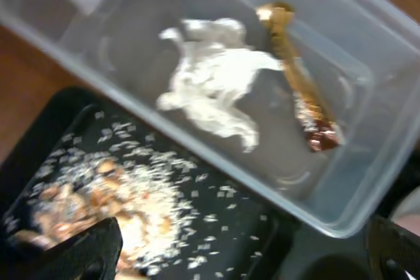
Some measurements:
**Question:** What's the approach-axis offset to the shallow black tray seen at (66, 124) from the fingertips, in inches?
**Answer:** 6.9 in

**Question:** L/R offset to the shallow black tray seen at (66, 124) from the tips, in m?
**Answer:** 0.190 m to the left

